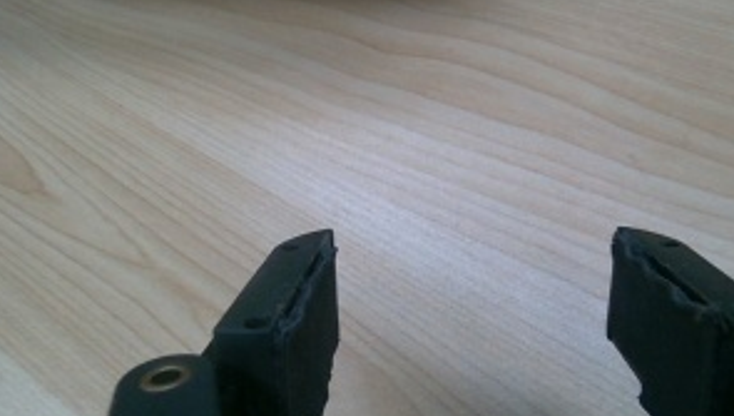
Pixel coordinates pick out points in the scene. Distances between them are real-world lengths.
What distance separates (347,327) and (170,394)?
3.09 inches

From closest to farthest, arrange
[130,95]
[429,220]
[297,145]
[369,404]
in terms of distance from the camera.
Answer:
[369,404]
[429,220]
[297,145]
[130,95]

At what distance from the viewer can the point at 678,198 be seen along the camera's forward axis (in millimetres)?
146

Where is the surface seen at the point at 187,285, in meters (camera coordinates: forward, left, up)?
(0.155, 0.049, -0.022)

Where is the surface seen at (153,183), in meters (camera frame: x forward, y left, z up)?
(0.180, 0.067, 0.008)

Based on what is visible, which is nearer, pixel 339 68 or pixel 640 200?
pixel 640 200

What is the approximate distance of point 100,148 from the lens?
7.58 inches

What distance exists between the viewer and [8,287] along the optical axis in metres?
0.164

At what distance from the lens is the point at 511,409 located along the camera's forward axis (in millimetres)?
121

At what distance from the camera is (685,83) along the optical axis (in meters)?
0.170

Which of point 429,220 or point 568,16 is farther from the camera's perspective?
point 568,16

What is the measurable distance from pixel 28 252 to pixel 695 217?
0.634ft

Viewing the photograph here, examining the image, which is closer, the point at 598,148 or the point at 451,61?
the point at 598,148

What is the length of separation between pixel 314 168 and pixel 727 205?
0.400 ft

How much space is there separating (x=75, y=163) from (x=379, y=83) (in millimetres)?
104

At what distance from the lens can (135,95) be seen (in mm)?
206

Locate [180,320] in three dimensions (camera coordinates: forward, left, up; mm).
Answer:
(149, 49, -30)

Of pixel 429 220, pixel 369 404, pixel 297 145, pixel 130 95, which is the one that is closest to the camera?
pixel 369 404

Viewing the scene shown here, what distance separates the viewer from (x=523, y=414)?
12.0 cm

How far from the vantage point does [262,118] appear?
19.0cm

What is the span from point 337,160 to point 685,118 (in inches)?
4.37

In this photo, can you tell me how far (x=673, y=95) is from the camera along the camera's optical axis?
167 mm

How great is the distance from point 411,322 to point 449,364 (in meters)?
0.015
